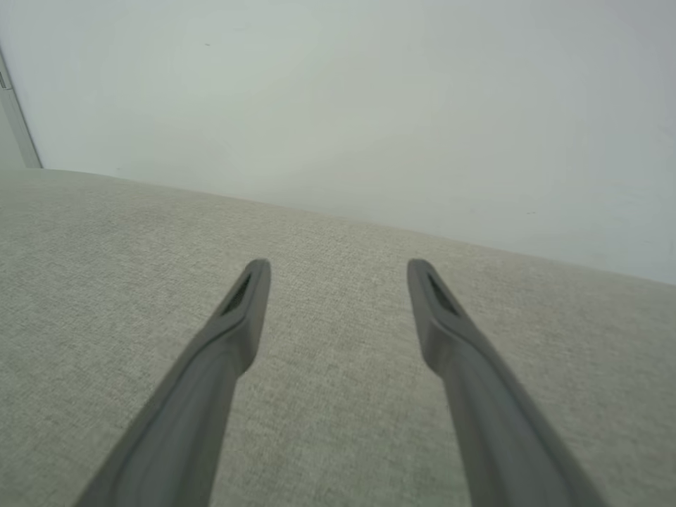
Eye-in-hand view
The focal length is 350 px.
point (409, 170) depth from viewpoint - 0.48 metres
point (455, 43) depth value - 0.40 metres
point (216, 198) observed depth - 0.39 metres
